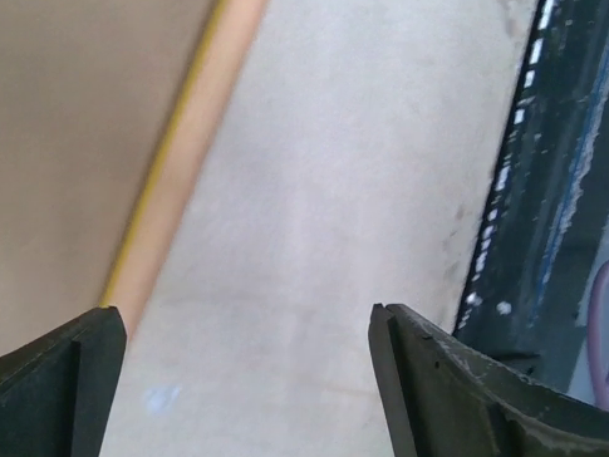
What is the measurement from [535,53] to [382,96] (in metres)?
0.106

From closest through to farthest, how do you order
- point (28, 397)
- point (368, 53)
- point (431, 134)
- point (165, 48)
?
point (28, 397)
point (165, 48)
point (368, 53)
point (431, 134)

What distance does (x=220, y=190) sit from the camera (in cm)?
22.6

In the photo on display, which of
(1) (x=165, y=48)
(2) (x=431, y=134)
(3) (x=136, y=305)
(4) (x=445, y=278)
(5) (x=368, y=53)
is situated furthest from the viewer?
(4) (x=445, y=278)

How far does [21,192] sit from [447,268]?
0.226 meters

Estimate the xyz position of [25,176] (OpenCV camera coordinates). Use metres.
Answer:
(-0.099, -0.018, 0.185)

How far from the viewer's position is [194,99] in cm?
20.5

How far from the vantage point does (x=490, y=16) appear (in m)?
0.279

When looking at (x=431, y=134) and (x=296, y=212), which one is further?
(x=431, y=134)

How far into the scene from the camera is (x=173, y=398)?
244 millimetres

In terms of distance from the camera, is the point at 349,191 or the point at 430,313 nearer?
the point at 349,191

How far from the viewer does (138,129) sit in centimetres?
20.1

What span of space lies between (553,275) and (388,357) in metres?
0.261

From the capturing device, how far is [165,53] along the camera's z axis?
19.8cm

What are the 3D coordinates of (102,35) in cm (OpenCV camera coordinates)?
(-7.1, -6.8, 18.6)

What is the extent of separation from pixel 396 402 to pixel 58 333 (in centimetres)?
8.2

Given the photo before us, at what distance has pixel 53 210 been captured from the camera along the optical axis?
19.4 centimetres

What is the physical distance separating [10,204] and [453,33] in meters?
0.215

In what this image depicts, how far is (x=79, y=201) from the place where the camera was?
19.7 centimetres

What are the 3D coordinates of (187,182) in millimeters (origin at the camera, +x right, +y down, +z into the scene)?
(-47, -18, 215)

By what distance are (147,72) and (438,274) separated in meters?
0.197

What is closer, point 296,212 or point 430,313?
point 296,212

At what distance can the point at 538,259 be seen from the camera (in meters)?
0.350
